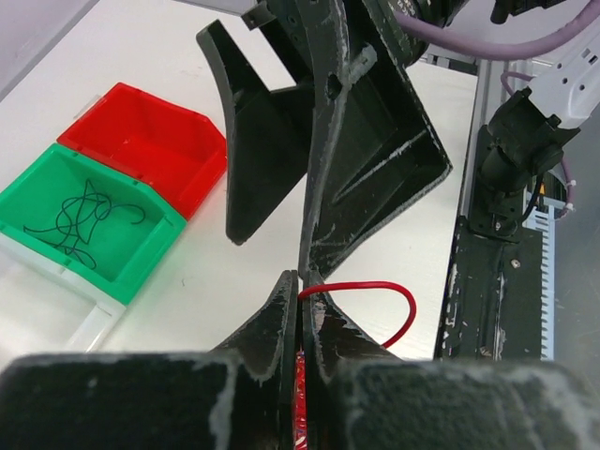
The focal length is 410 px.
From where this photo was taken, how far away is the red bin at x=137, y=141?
~23.3 inches.
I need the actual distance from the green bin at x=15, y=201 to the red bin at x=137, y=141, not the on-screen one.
~7.2 inches.
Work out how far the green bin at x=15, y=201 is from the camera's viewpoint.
~18.1 inches.
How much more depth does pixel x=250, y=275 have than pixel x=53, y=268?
~3.4 inches.
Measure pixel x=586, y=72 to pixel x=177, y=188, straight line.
~19.3 inches.
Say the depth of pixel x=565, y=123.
~17.0 inches.
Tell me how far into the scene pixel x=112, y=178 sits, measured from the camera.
~18.5 inches.
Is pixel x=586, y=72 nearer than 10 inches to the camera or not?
No.
